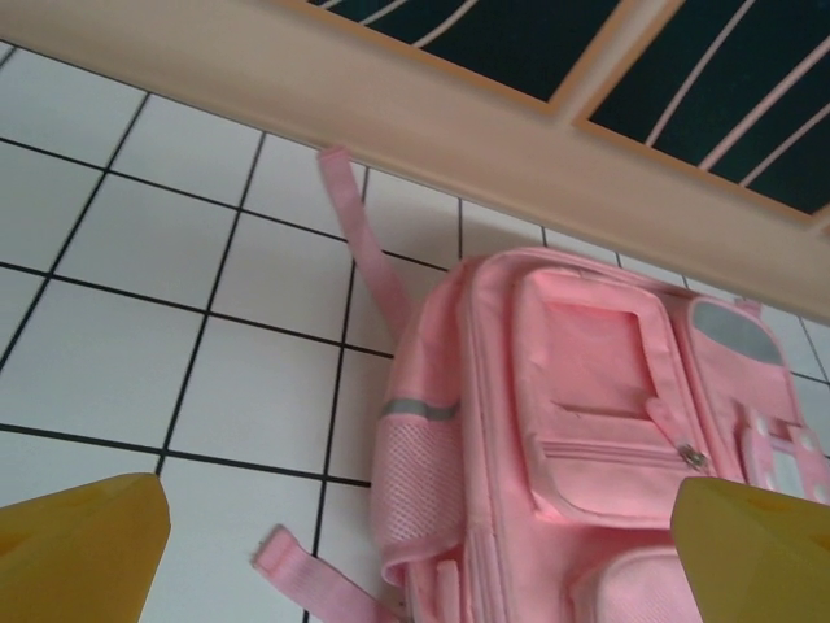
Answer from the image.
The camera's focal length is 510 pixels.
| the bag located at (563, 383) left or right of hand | Right. |
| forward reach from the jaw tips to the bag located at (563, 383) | 17.8 cm. |
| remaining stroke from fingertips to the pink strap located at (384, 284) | 33.0 cm. |
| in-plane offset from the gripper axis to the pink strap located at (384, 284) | Left by 2.7 cm, down by 9.8 cm. |
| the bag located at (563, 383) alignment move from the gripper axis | Right by 8.4 cm, down by 9.4 cm. |
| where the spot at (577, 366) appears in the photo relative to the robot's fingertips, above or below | Above. |
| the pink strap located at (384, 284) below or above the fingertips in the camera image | Above. |
